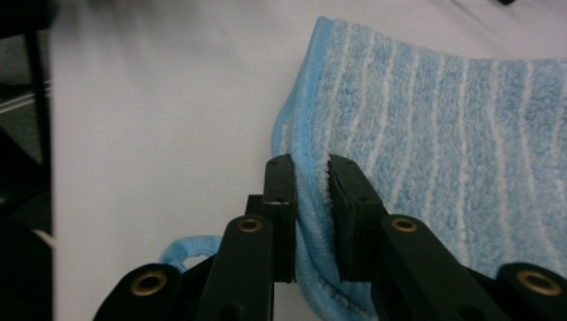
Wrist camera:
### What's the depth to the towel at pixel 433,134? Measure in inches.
4.9

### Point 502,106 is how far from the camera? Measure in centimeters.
13.7

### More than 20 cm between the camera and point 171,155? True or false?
False.

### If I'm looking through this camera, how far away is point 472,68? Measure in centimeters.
15.3

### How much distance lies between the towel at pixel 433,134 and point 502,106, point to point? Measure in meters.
0.045

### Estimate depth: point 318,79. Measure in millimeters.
123

